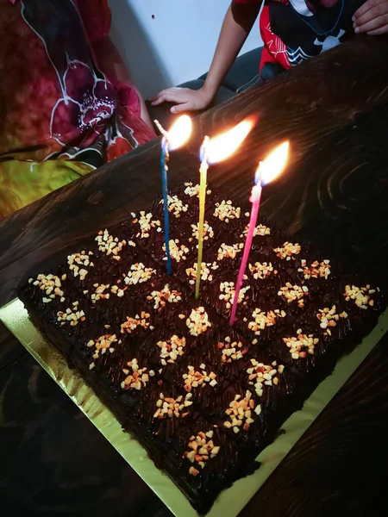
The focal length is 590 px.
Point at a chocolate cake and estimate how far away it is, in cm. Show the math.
Position in the image: (194, 340)
Edges: (23, 302), (347, 351)
Size in pixels = sqrt((347 - 23)^2 + (351 - 302)^2) = 328 px
Physical size ≈ 26.8 cm
Depth = focal length * physical size / size in pixels = 590 * 26.8 / 328 = 48.2 cm
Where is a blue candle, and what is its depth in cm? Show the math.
Position in the image: (168, 146)
Edges: (168, 275), (180, 116)
Size in pixels = sqrt((180 - 168)^2 + (275 - 116)^2) = 159 px
Physical size ≈ 12.7 cm
Depth = focal length * physical size / size in pixels = 590 * 12.7 / 159 = 47.1 cm
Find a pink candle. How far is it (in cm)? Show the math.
Position in the image: (255, 199)
Edges: (229, 323), (284, 142)
Size in pixels = sqrt((284 - 229)^2 + (323 - 142)^2) = 189 px
Physical size ≈ 13.4 cm
Depth = focal length * physical size / size in pixels = 590 * 13.4 / 189 = 41.8 cm
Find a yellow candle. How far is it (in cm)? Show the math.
Position in the image: (201, 210)
Edges: (196, 298), (206, 136)
Size in pixels = sqrt((206 - 196)^2 + (298 - 136)^2) = 162 px
Physical size ≈ 11.9 cm
Depth = focal length * physical size / size in pixels = 590 * 11.9 / 162 = 43.3 cm
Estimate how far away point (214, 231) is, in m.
0.57
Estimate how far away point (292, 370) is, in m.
0.46
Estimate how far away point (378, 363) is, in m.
0.49
